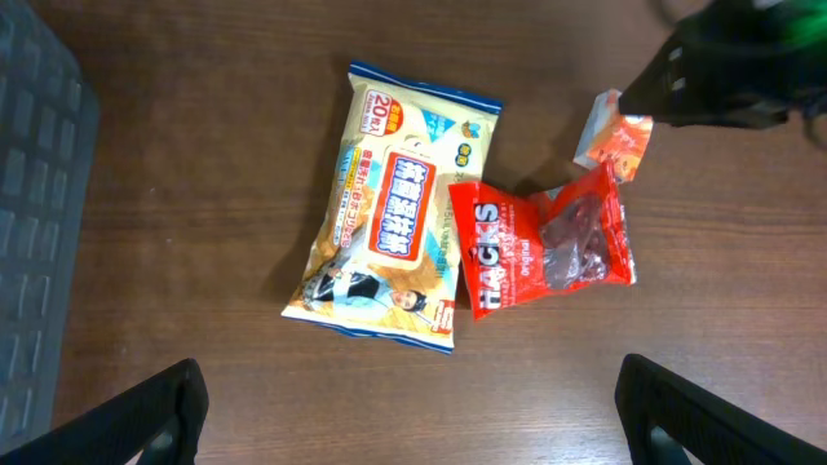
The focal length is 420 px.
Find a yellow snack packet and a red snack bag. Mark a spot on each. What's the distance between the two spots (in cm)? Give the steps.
Yellow snack packet: pixel (377, 288), depth ≈ 32.2 cm
Red snack bag: pixel (544, 243), depth ≈ 34.1 cm
Gap across the image ≈ 13.8 cm
Depth gap = 34.1 − 32.2 = 1.9 cm
Distance = √(gap across the image² + depth gap²) = √(13.8² + 1.9²) = 13.9 cm
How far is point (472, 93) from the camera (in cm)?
39.8
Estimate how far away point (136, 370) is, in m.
0.325
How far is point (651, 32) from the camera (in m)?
0.434
